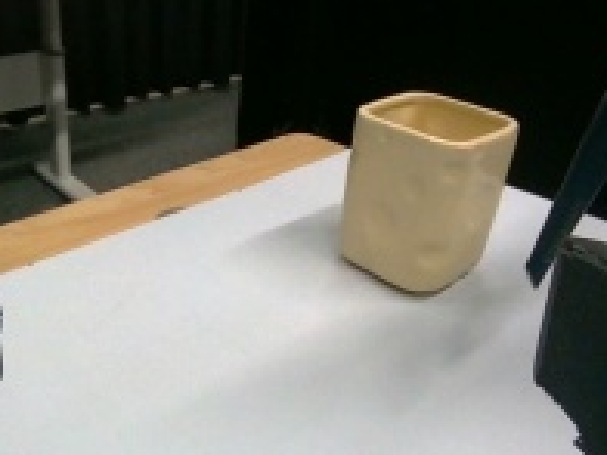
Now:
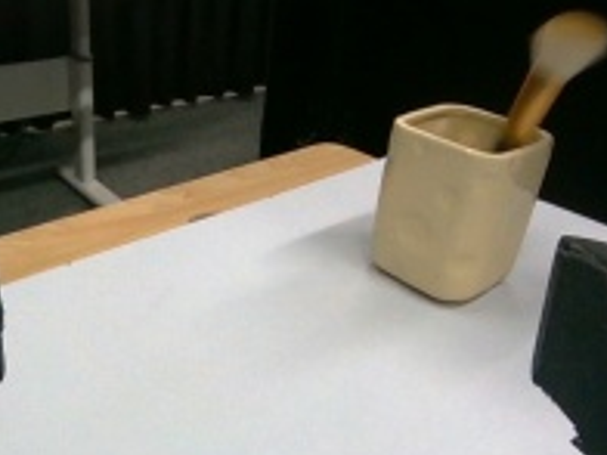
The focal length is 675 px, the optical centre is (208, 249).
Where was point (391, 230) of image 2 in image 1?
[358, 222]
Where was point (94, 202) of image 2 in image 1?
[70, 198]
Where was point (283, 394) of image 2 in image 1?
[249, 394]
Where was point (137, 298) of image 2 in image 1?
[101, 299]
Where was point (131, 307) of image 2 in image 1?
[94, 309]
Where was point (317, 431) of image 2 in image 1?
[283, 432]
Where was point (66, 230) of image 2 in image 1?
[29, 230]
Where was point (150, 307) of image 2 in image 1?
[113, 308]
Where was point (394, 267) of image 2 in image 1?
[363, 259]
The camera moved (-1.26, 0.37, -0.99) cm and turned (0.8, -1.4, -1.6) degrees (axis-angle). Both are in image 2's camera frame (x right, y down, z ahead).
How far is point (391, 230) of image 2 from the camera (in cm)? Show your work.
In image 1: (358, 222)
Lens distortion: small
Corrected for the turn = (358, 222) rotated by (-0.8, 1.4, 1.6) degrees = (376, 236)
Shift in x = 376 - 391 = -15 px
Pixels from centre = 376 - 208 = 168 px
Depth = (focal length * move right - pixels from centre * move ahead) / shift = (675 * (-1.26) - 168 * (-0.99)) / (-15) = (-850.5 - (-166.32)) / (-15) = -684.18 / (-15) = 45.6 cm
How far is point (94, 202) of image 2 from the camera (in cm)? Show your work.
In image 1: (70, 198)
Lens distortion: small
Corrected for the turn = (70, 198) rotated by (-0.8, 1.4, 1.6) degrees = (89, 204)
Shift in x = 89 - 94 = -5 px, too small to triangulate
Depth ≈ 199.1 cm
